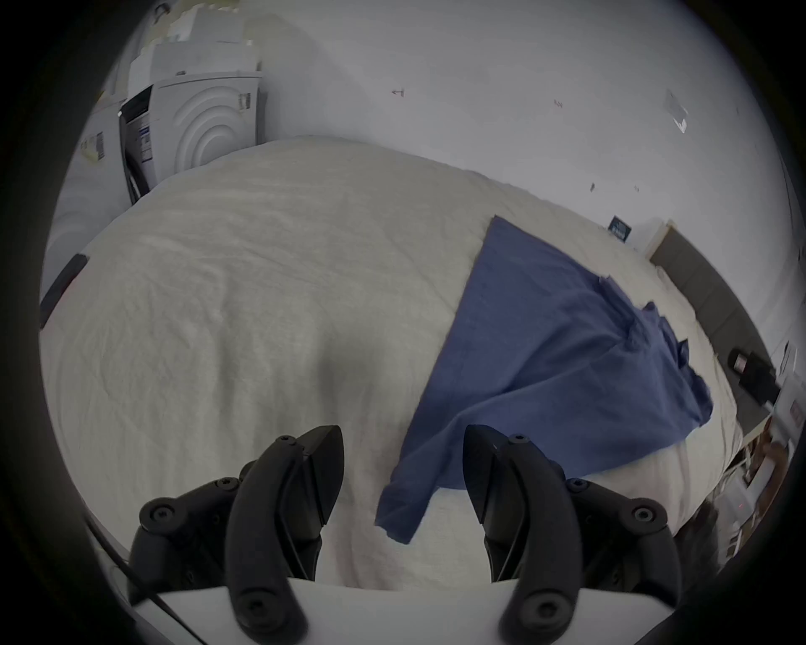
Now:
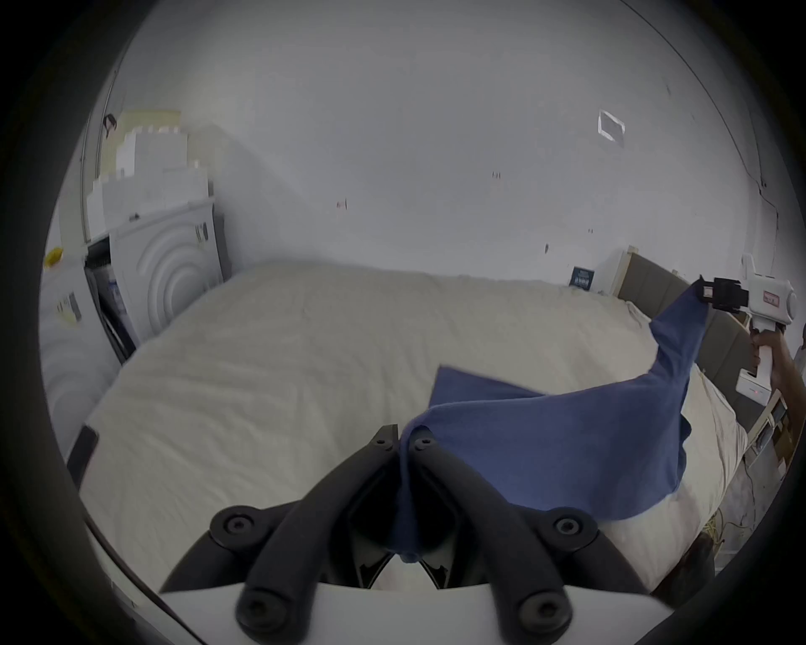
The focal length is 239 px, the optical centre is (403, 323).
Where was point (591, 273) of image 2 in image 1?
[628, 230]
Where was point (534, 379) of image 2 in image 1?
[582, 266]
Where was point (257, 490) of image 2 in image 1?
[269, 271]
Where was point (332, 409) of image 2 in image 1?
[381, 216]
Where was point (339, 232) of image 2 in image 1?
[390, 117]
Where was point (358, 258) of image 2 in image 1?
[404, 145]
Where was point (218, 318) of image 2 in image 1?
[254, 160]
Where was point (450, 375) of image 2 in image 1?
[505, 228]
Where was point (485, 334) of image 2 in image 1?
[534, 220]
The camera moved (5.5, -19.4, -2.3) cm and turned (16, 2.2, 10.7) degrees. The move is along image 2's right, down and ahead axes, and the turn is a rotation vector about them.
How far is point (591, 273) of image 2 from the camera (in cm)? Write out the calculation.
Match in image 1: (628, 230)
Lens distortion: too large to triangulate
Depth by eye: about 108.6 cm
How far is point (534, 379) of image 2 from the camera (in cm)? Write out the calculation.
Match in image 1: (582, 266)
Lens distortion: too large to triangulate
Depth by eye: about 47.1 cm
